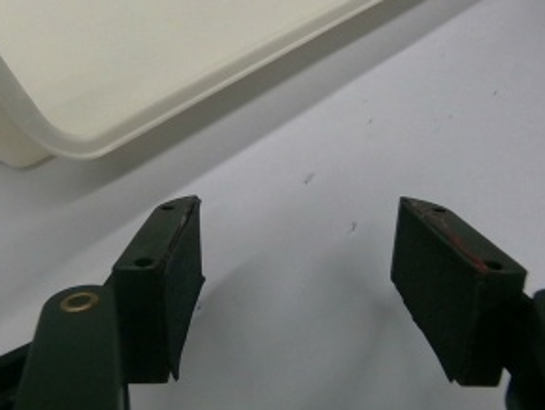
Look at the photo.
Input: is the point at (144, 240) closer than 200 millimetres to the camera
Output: Yes.
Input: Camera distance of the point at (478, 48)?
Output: Its depth is about 17.9 centimetres.
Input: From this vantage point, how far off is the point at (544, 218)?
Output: It's 13.0 centimetres away.
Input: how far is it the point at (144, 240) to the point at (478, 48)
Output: ~16.9 centimetres
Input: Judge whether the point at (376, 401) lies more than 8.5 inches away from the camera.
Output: No.
